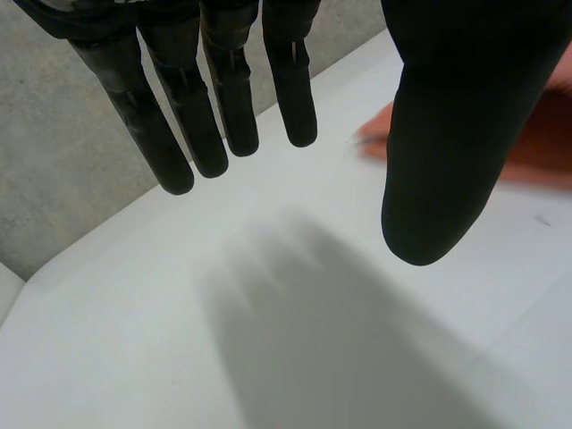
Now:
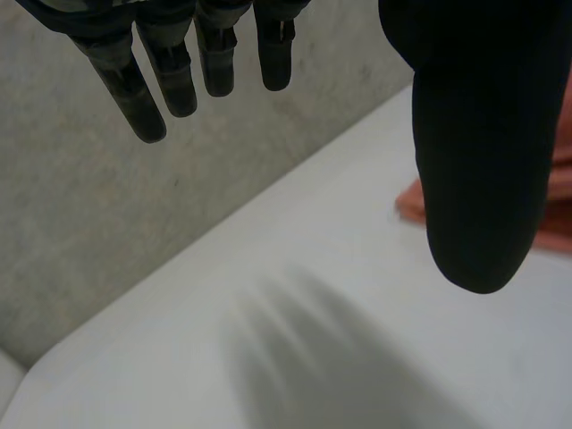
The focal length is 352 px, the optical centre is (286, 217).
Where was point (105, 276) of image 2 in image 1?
[102, 191]
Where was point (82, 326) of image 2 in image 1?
[80, 240]
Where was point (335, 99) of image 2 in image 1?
[345, 15]
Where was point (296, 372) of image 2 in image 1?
[303, 253]
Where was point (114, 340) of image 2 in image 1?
[113, 246]
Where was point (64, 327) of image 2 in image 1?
[62, 240]
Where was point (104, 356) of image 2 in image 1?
[103, 259]
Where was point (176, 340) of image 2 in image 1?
[177, 240]
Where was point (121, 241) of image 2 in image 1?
[116, 155]
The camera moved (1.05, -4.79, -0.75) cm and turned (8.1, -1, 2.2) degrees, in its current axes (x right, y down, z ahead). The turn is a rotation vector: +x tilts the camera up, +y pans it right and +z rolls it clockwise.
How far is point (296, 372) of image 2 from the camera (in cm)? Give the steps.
Match in image 1: (303, 253)
Lens distortion: small
With the camera's turn undone = (303, 253) rotated by (-8.1, 1, -2.2) degrees = (312, 304)
Parallax in y = 304 - 372 = -68 px
Pixels from centre = 304 - 217 = 87 px
Depth = (focal length * move down - pixels from centre * move ahead) / parallax = (352 * (-4.79) - 87 * (-0.75)) / (-68) = (-1686.08 - (-65.25)) / (-68) = -1620.83 / (-68) = 23.8 cm
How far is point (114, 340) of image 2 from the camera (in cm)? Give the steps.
Match in image 1: (113, 246)
Lens distortion: small
With the camera's turn undone = (113, 246) rotated by (-8.1, 1, -2.2) degrees = (119, 303)
Parallax in y = 303 - 340 = -37 px
Pixels from centre = 303 - 217 = 86 px
Depth = (focal length * move down - pixels from centre * move ahead) / parallax = (352 * (-4.79) - 86 * (-0.75)) / (-37) = (-1686.08 - (-64.5)) / (-37) = -1621.58 / (-37) = 43.8 cm
